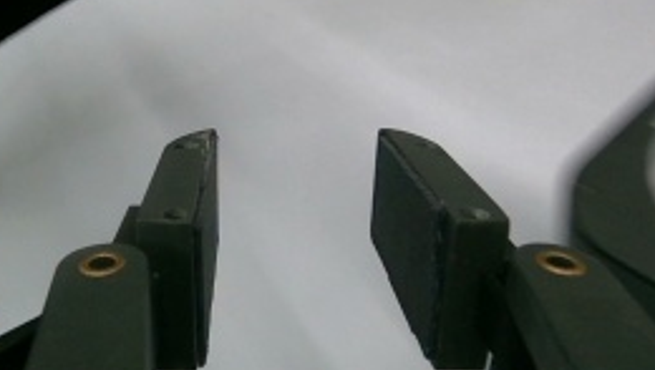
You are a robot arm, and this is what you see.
What's the distance from my viewpoint to the spot at pixel (444, 119)? Tell me briefly.

It's about 24.3 cm away.

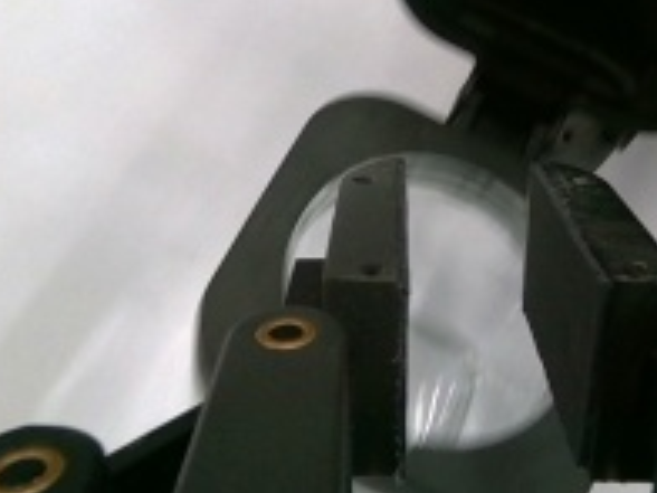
What's the distance from my viewpoint to the spot at pixel (390, 437)? Tell me briefly.

It's about 8.1 cm away.

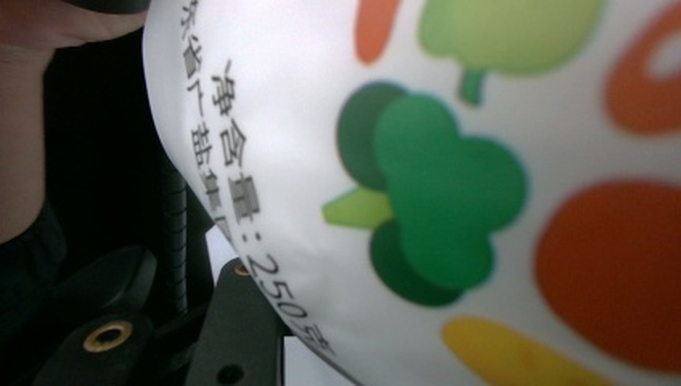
What's the distance from my viewpoint to the spot at pixel (126, 248)? Tell me briefly.

It's about 28.3 cm away.

